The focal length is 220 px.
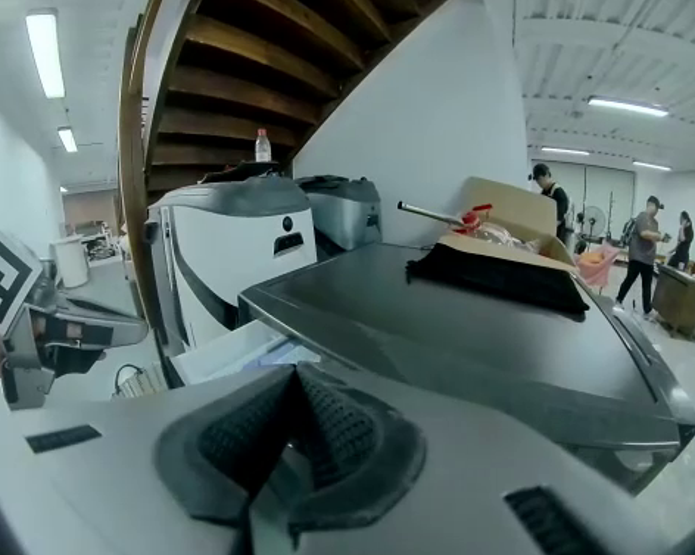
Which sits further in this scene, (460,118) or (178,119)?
(460,118)

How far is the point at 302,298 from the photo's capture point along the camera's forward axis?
349 millimetres

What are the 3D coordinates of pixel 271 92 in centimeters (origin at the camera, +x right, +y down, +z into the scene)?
(-44.1, -119.8, 109.1)

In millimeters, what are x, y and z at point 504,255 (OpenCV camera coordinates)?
(451, -53, 596)

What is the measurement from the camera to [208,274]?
0.583m

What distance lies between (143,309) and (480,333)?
195.2 cm

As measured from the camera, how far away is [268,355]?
0.963 feet

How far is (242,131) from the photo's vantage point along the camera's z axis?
47.83 inches

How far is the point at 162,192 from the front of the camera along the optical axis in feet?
3.981

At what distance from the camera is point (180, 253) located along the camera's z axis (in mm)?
592

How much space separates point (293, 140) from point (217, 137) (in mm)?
685

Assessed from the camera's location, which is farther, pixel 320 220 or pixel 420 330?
pixel 320 220

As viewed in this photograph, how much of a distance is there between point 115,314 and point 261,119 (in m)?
1.681

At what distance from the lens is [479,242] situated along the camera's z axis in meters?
0.740

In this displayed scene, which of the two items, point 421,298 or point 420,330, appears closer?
point 420,330

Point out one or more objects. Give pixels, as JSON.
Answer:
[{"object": "drawer", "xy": [215, 355]}]

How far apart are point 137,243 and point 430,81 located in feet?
7.110

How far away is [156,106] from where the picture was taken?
65.4 centimetres
